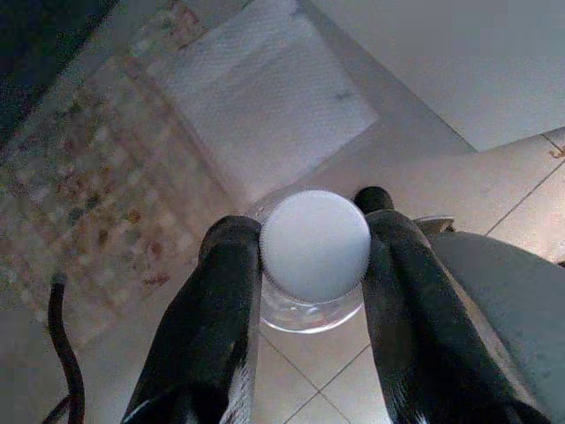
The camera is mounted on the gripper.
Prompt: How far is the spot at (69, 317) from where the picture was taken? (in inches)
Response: 27.8 inches

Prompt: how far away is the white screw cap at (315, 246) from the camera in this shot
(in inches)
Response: 3.4 inches

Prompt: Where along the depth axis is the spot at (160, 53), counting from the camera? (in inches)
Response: 25.3 inches

